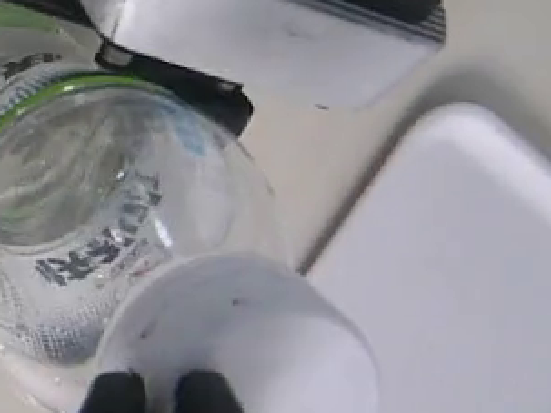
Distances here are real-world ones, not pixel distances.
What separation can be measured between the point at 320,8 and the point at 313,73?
0.051ft

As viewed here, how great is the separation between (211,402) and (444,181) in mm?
300

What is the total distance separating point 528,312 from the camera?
0.438 m

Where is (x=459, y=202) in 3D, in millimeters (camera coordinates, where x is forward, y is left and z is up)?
(401, -78, 2)

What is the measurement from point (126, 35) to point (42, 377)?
0.062 metres

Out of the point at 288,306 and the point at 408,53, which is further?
the point at 408,53

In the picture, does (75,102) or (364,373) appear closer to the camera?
(364,373)

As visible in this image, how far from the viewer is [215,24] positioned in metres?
0.152

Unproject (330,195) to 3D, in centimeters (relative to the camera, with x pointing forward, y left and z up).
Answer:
(37.1, -2.2, 0.4)

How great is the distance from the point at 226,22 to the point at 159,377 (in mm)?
66

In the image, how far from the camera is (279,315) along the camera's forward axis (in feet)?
0.390

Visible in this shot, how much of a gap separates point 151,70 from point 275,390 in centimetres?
11.6

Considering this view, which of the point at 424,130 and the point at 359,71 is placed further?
the point at 424,130

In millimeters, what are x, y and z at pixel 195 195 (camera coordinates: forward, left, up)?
(159, 14, 2)

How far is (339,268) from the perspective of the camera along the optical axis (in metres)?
0.383

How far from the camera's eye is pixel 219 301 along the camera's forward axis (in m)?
0.118

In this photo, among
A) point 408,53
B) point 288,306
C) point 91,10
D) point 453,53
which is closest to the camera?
point 288,306

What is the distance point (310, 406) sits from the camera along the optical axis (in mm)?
121

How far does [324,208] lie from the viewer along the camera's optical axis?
1.221ft

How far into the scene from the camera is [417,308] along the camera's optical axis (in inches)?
16.06

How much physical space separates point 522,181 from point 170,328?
320mm

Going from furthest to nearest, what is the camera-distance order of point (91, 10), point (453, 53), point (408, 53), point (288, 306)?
point (453, 53), point (408, 53), point (91, 10), point (288, 306)

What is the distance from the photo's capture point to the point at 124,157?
0.520ft
